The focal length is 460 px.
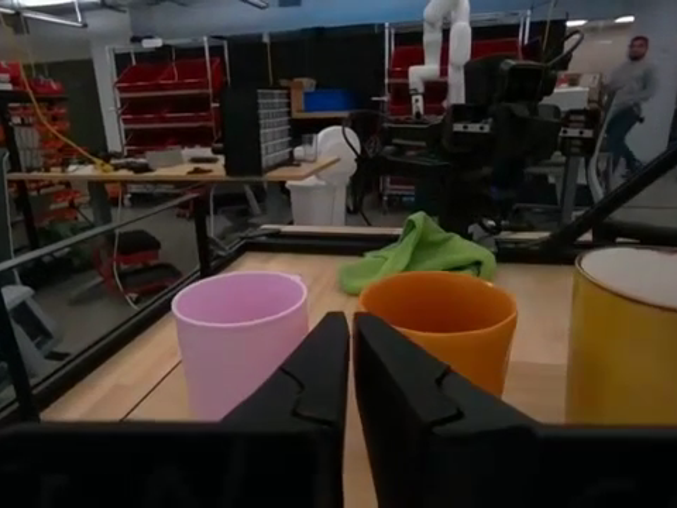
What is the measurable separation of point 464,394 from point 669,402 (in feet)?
0.748

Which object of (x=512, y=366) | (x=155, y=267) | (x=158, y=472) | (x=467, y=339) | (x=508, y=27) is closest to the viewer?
(x=158, y=472)

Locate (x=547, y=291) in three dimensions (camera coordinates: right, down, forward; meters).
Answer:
(0.279, 0.050, 0.621)

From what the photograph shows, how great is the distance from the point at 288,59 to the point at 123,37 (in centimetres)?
181.5

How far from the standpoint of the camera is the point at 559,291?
0.620 metres

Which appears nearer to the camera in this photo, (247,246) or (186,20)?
(247,246)

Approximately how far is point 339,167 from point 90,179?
142.0cm

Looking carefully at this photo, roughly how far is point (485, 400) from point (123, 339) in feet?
1.741

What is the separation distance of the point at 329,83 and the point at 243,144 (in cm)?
271.3

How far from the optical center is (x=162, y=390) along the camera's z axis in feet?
1.399

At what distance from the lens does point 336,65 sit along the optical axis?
15.030 feet

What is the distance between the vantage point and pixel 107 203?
119.55 inches

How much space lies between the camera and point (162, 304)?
1.953 feet

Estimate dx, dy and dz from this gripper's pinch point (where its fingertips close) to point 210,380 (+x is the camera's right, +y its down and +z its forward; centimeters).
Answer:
(-7.9, 5.3, 15.1)

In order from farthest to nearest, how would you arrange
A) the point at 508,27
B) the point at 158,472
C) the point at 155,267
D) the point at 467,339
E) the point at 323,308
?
the point at 508,27
the point at 155,267
the point at 323,308
the point at 467,339
the point at 158,472

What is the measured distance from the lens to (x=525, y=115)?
528 mm

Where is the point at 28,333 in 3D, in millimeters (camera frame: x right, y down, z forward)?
(-1061, 273, 1498)

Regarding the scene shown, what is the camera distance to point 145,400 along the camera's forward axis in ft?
1.351

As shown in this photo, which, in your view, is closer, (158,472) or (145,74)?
(158,472)

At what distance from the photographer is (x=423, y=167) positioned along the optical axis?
729 mm

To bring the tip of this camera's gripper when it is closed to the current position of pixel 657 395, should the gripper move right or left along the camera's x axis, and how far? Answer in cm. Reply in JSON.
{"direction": "right", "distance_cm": 15.6}

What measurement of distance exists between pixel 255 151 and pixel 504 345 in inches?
82.52

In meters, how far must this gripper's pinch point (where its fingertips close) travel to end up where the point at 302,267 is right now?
0.647

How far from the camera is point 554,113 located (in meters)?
0.525

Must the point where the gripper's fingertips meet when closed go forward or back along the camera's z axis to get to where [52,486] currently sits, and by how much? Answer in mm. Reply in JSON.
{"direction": "back", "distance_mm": 77}

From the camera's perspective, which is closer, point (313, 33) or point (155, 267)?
point (155, 267)

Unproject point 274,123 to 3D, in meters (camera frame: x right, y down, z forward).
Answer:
(-0.334, -0.673, 2.350)
